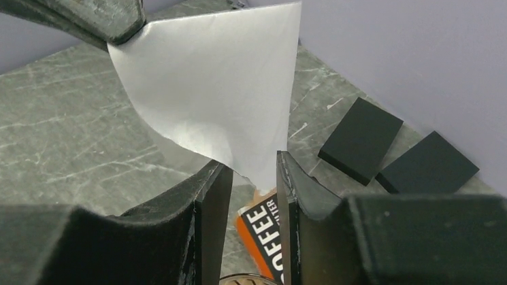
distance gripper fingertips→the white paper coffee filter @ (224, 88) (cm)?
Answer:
5.1 cm
